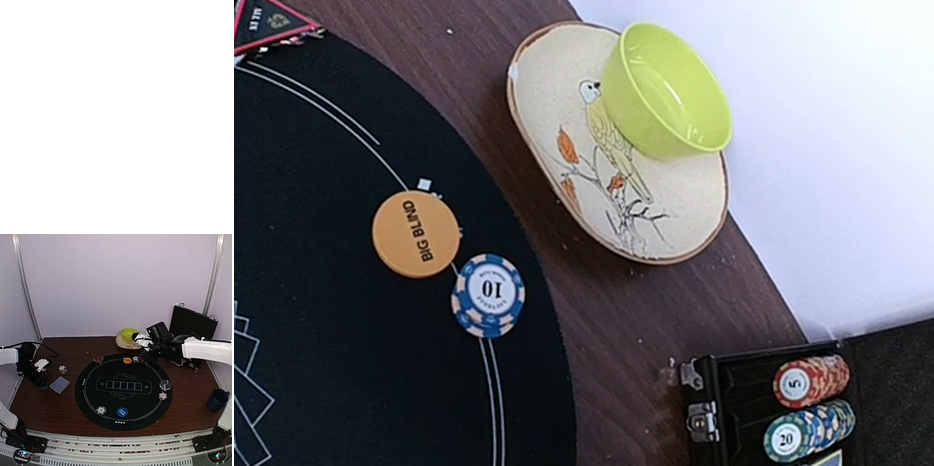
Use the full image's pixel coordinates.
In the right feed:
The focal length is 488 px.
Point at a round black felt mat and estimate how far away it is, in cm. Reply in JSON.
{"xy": [301, 298], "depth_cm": 21.4}
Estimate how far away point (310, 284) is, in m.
0.22
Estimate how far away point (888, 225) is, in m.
0.34
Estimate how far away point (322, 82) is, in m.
0.24
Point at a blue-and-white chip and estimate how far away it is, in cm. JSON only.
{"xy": [488, 296], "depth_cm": 26.3}
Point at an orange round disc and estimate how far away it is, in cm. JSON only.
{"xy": [416, 233], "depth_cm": 25.2}
